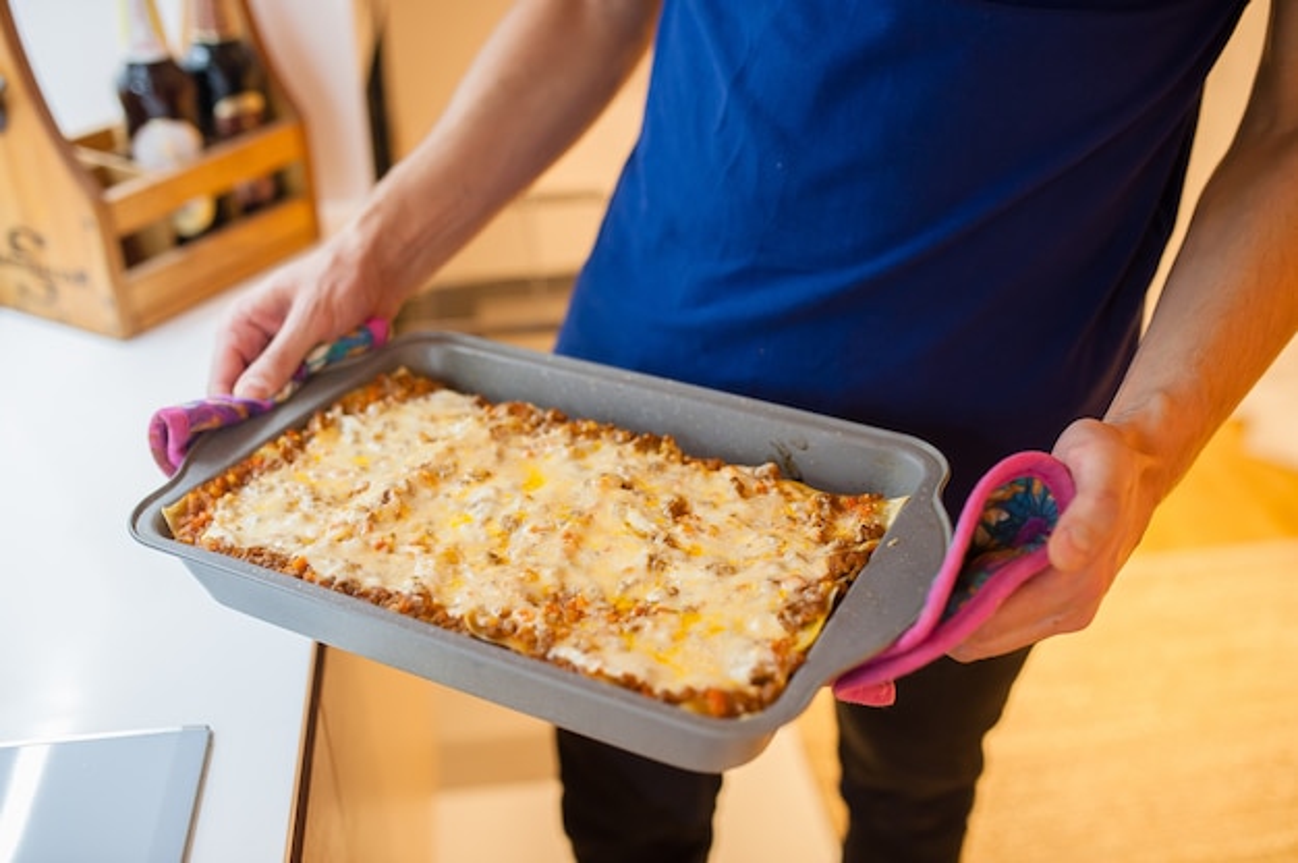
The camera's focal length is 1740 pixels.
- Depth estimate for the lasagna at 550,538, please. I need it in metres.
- around 0.845 metres
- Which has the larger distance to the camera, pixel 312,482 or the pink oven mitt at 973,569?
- pixel 312,482
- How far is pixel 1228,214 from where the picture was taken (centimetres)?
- around 86.5 centimetres
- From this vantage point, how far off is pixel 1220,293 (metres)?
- around 0.843 metres
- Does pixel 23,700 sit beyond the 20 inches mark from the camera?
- yes
